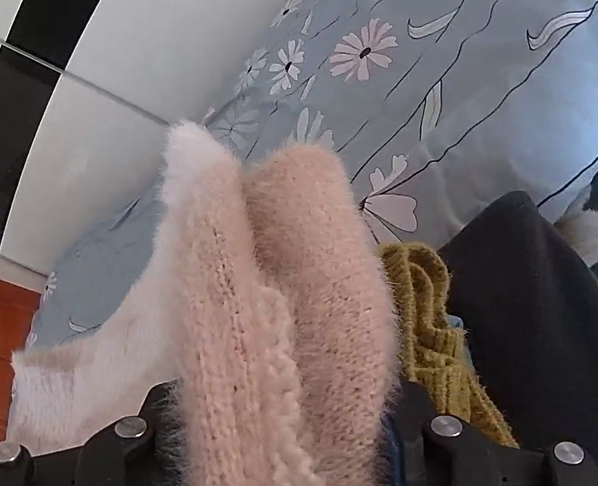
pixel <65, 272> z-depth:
147.3 cm
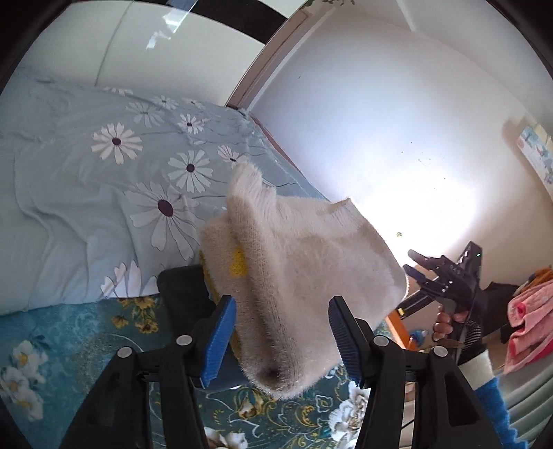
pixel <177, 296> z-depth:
29.2 cm
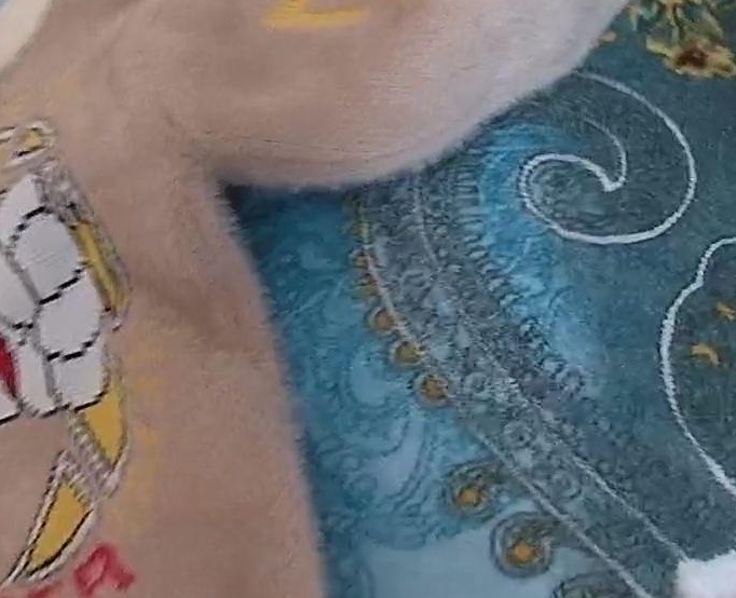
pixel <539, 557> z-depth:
20.2 cm
